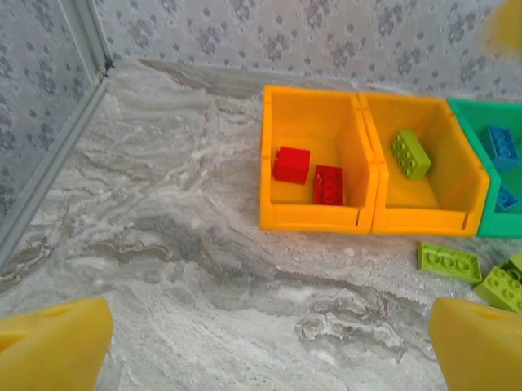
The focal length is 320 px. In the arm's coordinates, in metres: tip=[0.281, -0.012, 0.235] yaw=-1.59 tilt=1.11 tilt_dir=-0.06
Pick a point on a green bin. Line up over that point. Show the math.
Green bin: at (497, 224)
Spot straight below the gripper: below the picture
Offset right in the picture: about 0.268 m
Offset up in the picture: about 0.162 m
Picture right, in the arm's axes = (cos(yaw), sin(yaw)) = (cos(-1.59), sin(-1.59)) = (-0.019, -1.000)
Picture up, in the arm's axes = (-sin(yaw), cos(yaw)) = (1.000, -0.019)
Move = offset right * picture right + offset up * picture up = 0.268 * (-0.019, -1.000) + 0.162 * (1.000, -0.019) = (0.157, -0.271) m
New position = tip + move = (0.281, -0.012) + (0.157, -0.271) = (0.438, -0.283) m
Length of the move = sqrt(0.157^2 + (-0.271)^2) = 0.313 m
Lined up before moving (within 0.02 m)? 0.313 >= 0.02, so no
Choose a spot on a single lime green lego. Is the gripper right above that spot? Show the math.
Single lime green lego: at (409, 154)
Spot straight below the gripper: below the picture
Offset right in the picture: about 0.201 m
Offset up in the picture: about 0.273 m
Picture right, in the arm's axes = (cos(yaw), sin(yaw)) = (cos(-1.59), sin(-1.59)) = (-0.019, -1.000)
Picture up, in the arm's axes = (-sin(yaw), cos(yaw)) = (1.000, -0.019)
Move = offset right * picture right + offset up * picture up = 0.201 * (-0.019, -1.000) + 0.273 * (1.000, -0.019) = (0.269, -0.206) m
New position = tip + move = (0.281, -0.012) + (0.269, -0.206) = (0.550, -0.218) m
Length of the move = sqrt(0.269^2 + (-0.206)^2) = 0.339 m
Lined up (within 0.02 m)? 0.339 >= 0.02, so no
